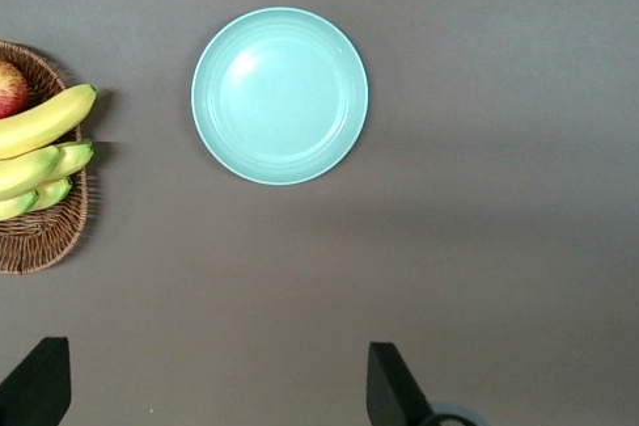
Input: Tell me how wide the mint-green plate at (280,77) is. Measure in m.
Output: I'd put it at 0.198 m.
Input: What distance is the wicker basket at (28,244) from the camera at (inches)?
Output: About 24.9 in from the camera.
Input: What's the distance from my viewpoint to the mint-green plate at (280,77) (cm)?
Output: That's 58.9 cm.
